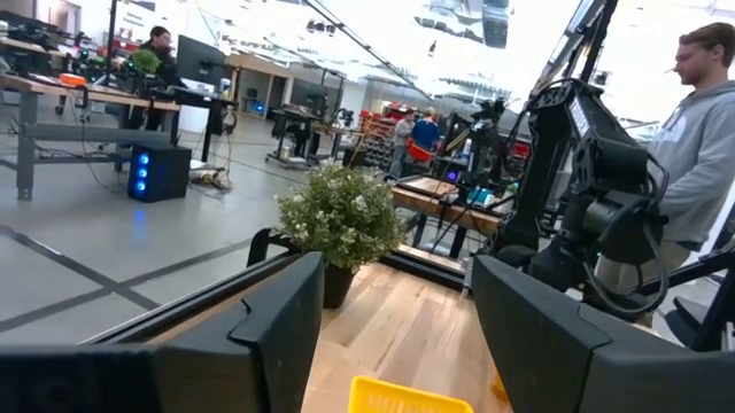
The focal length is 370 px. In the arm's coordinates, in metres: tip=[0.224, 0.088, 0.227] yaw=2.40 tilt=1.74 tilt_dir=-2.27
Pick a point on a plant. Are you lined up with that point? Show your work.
Plant: at (340, 221)
Where the gripper would land if lowered vertically: below the image
Error right in the image ≈ -0.034 m
Error up in the image ≈ 0.385 m
Image right, in the arm's axes = (cos(yaw), sin(yaw)) = (cos(2.40), sin(2.40)) = (-0.737, 0.675)
Image up, in the arm's axes = (-sin(yaw), cos(yaw)) = (-0.675, -0.737)
Move = error right * image right + error up * image up = -0.034 * (-0.737, 0.675) + 0.385 * (-0.675, -0.737) = (-0.235, -0.307) m
New position = tip + move = (0.224, 0.088) + (-0.235, -0.307) = (-0.011, -0.219) m
Length of the move = sqrt((-0.235)^2 + (-0.307)^2) = 0.387 m
Lined up (within 0.02 m)? 0.387 >= 0.02, so no
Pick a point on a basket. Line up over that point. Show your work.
Basket: at (379, 396)
Where the gripper would land if lowered vertically: below the image
Error right in the image ≈ 0.043 m
Error up in the image ≈ 0.201 m
Image right, in the arm's axes = (cos(yaw), sin(yaw)) = (cos(2.40), sin(2.40)) = (-0.737, 0.675)
Image up, in the arm's axes = (-sin(yaw), cos(yaw)) = (-0.675, -0.737)
Move = error right * image right + error up * image up = 0.043 * (-0.737, 0.675) + 0.201 * (-0.675, -0.737) = (-0.167, -0.119) m
New position = tip + move = (0.224, 0.088) + (-0.167, -0.119) = (0.057, -0.031) m
Length of the move = sqrt((-0.167)^2 + (-0.119)^2) = 0.205 m
Lined up before moving (within 0.02 m)? 0.205 >= 0.02, so no
